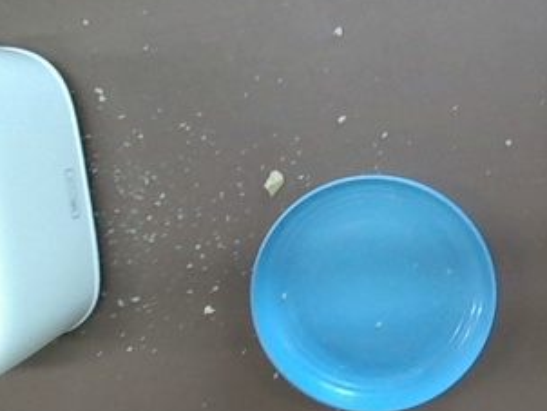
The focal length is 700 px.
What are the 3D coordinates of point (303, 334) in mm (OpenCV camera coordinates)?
(26, 108, 593)

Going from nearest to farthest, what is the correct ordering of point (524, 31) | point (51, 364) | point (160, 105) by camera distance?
1. point (524, 31)
2. point (160, 105)
3. point (51, 364)

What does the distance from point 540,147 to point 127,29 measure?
346 millimetres

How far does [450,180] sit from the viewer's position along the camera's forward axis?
22.22 inches

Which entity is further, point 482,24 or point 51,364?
point 51,364

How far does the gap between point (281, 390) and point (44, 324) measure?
205mm

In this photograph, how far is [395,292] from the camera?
0.577 meters

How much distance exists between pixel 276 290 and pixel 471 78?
23.6cm

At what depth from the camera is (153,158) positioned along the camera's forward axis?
594 millimetres

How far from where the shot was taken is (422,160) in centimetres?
56.5

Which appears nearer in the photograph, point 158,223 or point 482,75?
point 482,75

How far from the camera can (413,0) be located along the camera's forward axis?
0.549 m

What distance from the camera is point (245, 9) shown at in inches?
22.34

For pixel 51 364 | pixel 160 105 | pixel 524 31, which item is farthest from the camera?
pixel 51 364

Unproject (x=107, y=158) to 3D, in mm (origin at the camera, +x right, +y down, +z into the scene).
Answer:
(-132, -38, 599)

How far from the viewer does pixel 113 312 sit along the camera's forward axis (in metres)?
0.618

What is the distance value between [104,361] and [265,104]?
0.260 metres

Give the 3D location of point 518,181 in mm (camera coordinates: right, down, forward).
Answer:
(202, -20, 557)

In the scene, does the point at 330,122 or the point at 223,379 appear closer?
the point at 330,122

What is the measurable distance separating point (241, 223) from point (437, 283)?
0.169 m

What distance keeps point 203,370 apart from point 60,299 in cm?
14.3

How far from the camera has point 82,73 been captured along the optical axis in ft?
1.942

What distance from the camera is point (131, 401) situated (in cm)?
62.8
